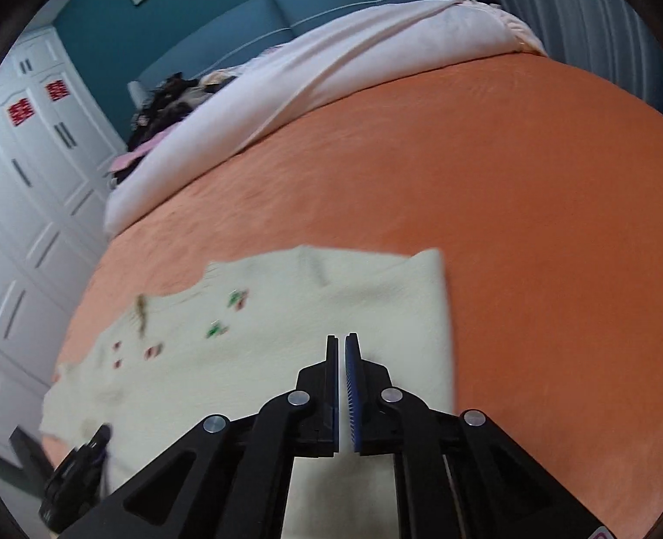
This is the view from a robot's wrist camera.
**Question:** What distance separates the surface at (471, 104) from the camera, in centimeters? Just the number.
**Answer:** 34.2

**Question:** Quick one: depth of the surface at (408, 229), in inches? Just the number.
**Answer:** 8.4

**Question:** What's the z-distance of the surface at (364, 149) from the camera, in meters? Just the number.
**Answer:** 0.340

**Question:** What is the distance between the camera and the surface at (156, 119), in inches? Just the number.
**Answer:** 29.4

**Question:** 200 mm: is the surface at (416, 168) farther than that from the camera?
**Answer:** Yes

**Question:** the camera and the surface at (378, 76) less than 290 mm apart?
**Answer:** No

